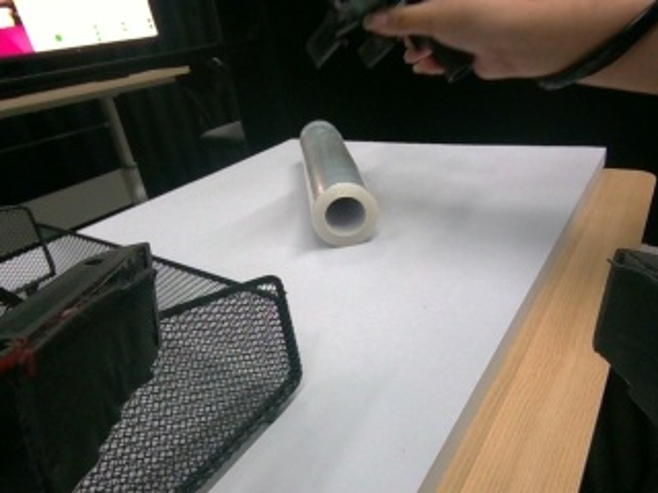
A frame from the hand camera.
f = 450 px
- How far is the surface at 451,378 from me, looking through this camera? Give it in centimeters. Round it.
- That's 24 cm.
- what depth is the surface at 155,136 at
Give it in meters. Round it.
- Its depth is about 2.20 m.
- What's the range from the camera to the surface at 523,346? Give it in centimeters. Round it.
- Its depth is about 28 cm.
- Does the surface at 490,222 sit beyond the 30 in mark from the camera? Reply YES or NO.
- NO.
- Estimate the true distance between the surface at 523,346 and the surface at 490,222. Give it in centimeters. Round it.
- That's roughly 15 cm.
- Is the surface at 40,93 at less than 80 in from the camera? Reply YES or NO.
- YES.
